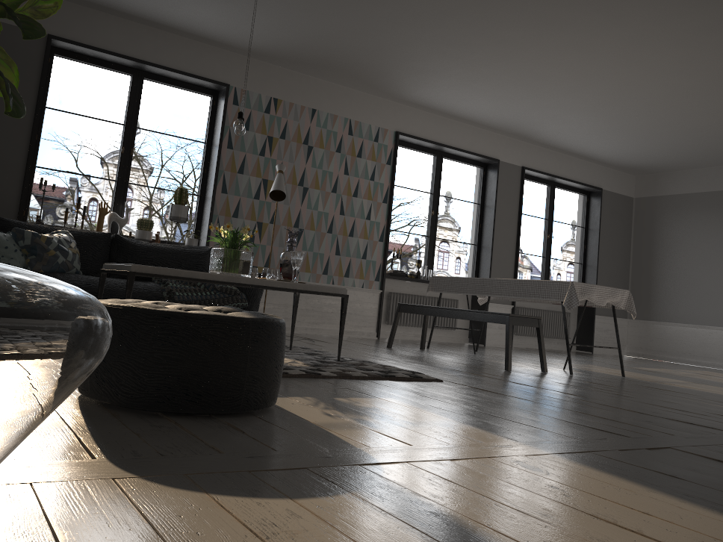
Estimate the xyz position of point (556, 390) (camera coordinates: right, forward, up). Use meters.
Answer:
(1.23, 4.26, -0.75)

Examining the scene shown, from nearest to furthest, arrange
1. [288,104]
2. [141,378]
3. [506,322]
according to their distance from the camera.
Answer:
[141,378] → [506,322] → [288,104]

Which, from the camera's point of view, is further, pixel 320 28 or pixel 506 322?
pixel 320 28

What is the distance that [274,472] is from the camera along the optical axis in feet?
5.36

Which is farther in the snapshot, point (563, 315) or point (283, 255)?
point (563, 315)

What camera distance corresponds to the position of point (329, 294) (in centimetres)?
439

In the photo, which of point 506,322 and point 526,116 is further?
point 526,116

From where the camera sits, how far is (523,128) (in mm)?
8940

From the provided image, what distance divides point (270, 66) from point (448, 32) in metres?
2.27

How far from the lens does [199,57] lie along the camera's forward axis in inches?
271

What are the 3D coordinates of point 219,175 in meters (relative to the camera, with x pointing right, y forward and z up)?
(-1.53, 7.05, 1.03)

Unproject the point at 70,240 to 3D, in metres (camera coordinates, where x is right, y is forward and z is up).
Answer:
(-2.25, 5.10, 0.24)

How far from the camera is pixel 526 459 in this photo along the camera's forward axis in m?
2.08

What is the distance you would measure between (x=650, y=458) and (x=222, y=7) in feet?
17.3

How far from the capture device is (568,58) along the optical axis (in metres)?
6.37

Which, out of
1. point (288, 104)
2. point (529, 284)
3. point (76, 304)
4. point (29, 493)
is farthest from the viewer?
point (288, 104)

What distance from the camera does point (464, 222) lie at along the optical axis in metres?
50.2

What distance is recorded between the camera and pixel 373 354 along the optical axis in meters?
5.68

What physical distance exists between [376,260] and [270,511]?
690 cm

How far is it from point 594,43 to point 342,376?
416 centimetres

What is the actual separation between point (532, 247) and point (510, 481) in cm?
5436

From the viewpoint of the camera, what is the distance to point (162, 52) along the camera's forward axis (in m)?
6.67

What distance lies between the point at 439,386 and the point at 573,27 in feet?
12.0
